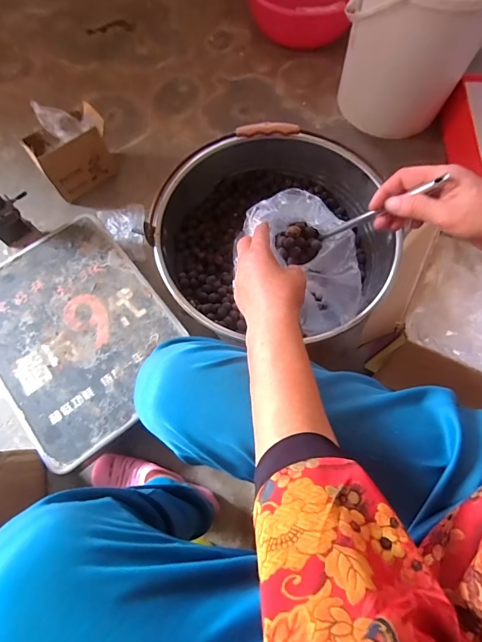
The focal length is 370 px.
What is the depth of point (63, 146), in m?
0.787
